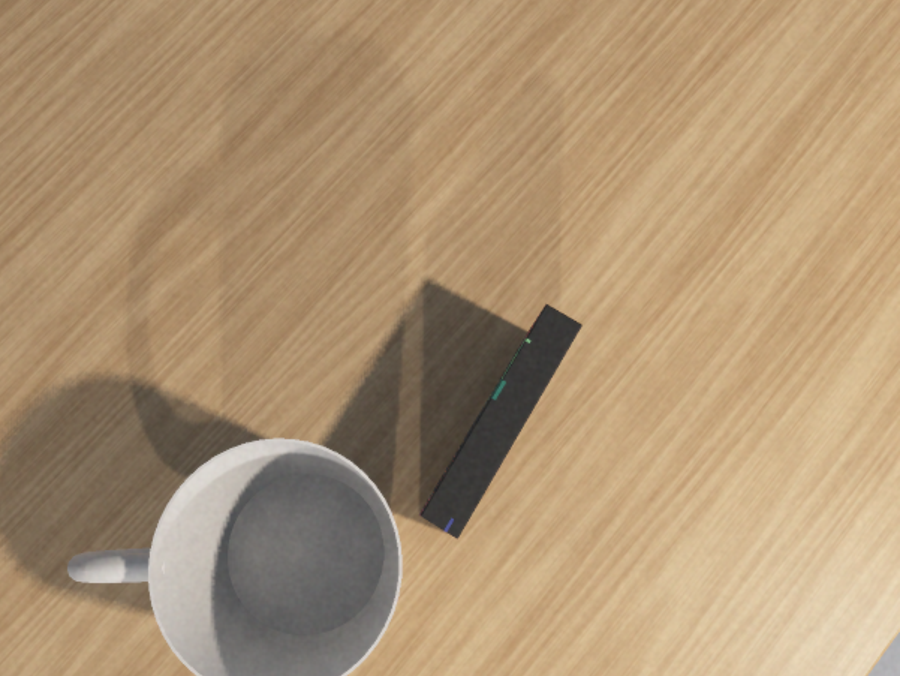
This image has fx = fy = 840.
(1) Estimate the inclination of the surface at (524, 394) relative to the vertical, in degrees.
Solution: 90 degrees
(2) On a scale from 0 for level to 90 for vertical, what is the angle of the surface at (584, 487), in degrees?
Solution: 0 degrees
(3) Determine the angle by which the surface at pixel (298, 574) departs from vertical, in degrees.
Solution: 90 degrees
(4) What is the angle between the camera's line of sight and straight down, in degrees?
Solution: 12 degrees
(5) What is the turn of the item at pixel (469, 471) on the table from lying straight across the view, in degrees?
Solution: 59 degrees
